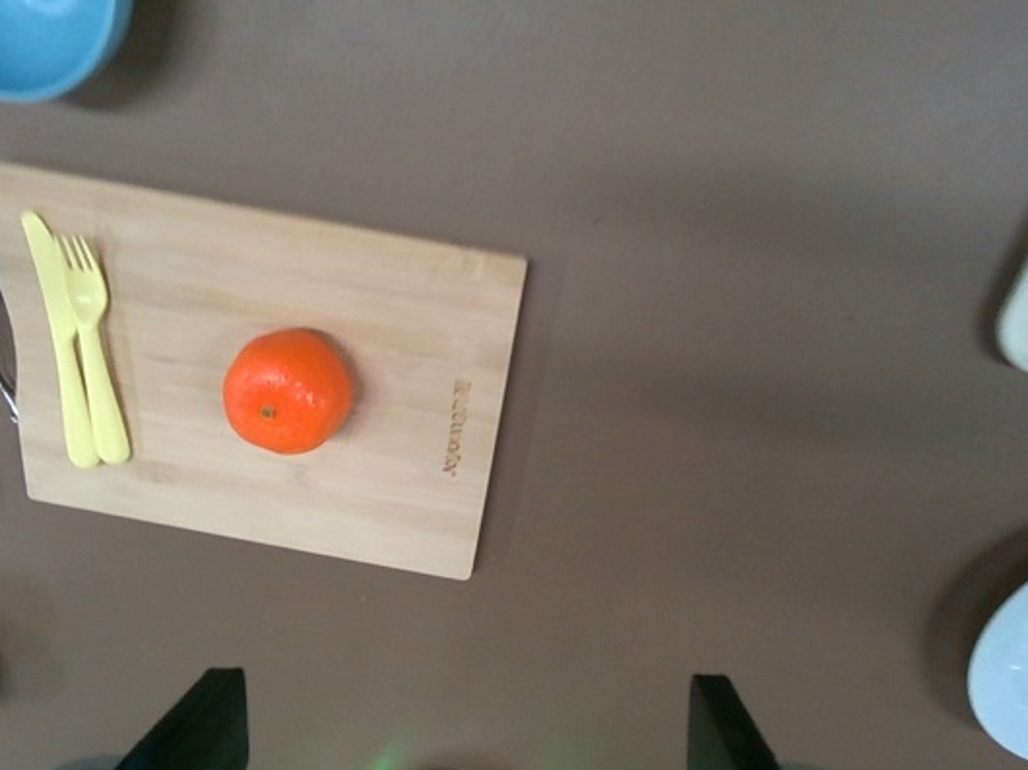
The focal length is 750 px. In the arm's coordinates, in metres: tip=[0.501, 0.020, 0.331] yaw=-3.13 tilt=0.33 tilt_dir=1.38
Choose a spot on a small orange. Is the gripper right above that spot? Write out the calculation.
Small orange: pixel (288, 392)
Spot straight below the gripper: (533, 315)
Offset right in the picture ~ -0.140 m
Offset up in the picture ~ -0.027 m
Picture right, in the arm's axes = (cos(yaw), sin(yaw)) = (cos(-3.13), sin(-3.13)) = (-1.000, -0.012)
Picture up, in the arm's axes = (-sin(yaw), cos(yaw)) = (0.012, -1.000)
Move = offset right * picture right + offset up * picture up = -0.140 * (-1.000, -0.012) + (-0.027) * (0.012, -1.000) = (0.140, 0.029) m
New position = tip + move = (0.501, 0.020) + (0.140, 0.029) = (0.641, 0.049) m
Distance to move = sqrt(0.140**2 + 0.029**2) = 0.143 m
Lined up (within 0.02 m)? 0.143 >= 0.02, so no
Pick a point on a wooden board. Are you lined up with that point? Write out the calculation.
Wooden board: pixel (206, 276)
Spot straight below the gripper: (533, 315)
Offset right in the picture ~ -0.203 m
Offset up in the picture ~ 0.029 m
Picture right, in the arm's axes = (cos(yaw), sin(yaw)) = (cos(-3.13), sin(-3.13)) = (-1.000, -0.012)
Picture up, in the arm's axes = (-sin(yaw), cos(yaw)) = (0.012, -1.000)
Move = offset right * picture right + offset up * picture up = -0.203 * (-1.000, -0.012) + 0.029 * (0.012, -1.000) = (0.203, -0.027) m
New position = tip + move = (0.501, 0.020) + (0.203, -0.027) = (0.704, -0.007) m
Distance to move = sqrt(0.203**2 + (-0.027)**2) = 0.205 m
Lined up (within 0.02 m)? 0.205 >= 0.02, so no
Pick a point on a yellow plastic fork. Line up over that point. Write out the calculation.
Yellow plastic fork: pixel (86, 282)
Spot straight below the gripper: (533, 315)
Offset right in the picture ~ -0.278 m
Offset up in the picture ~ 0.028 m
Picture right, in the arm's axes = (cos(yaw), sin(yaw)) = (cos(-3.13), sin(-3.13)) = (-1.000, -0.012)
Picture up, in the arm's axes = (-sin(yaw), cos(yaw)) = (0.012, -1.000)
Move = offset right * picture right + offset up * picture up = -0.278 * (-1.000, -0.012) + 0.028 * (0.012, -1.000) = (0.278, -0.025) m
New position = tip + move = (0.501, 0.020) + (0.278, -0.025) = (0.779, -0.005) m
Distance to move = sqrt(0.278**2 + (-0.025)**2) = 0.279 m
Already lined up (within 0.02 m)? 0.279 >= 0.02, so no
